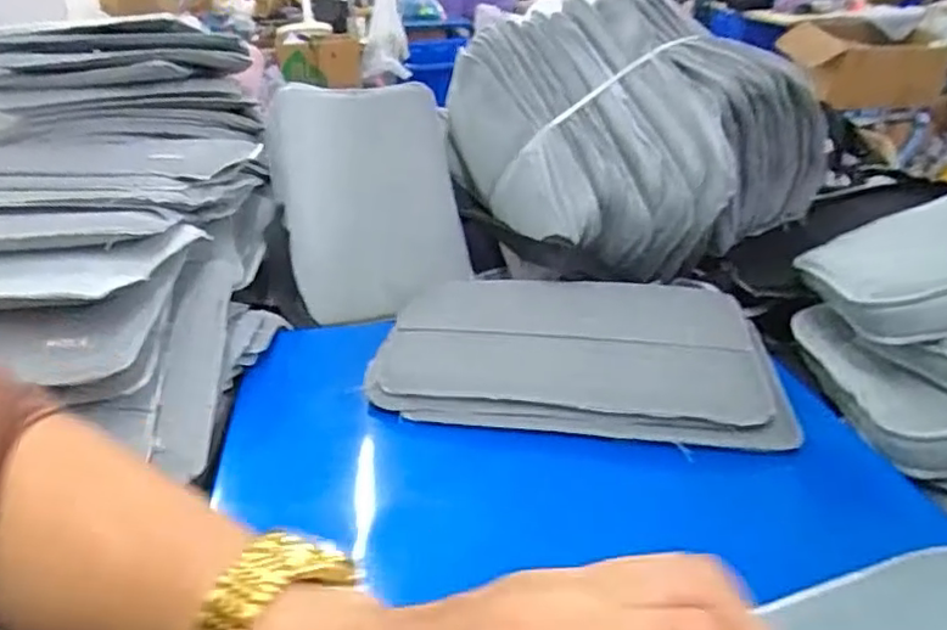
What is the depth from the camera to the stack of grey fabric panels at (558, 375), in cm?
72.8
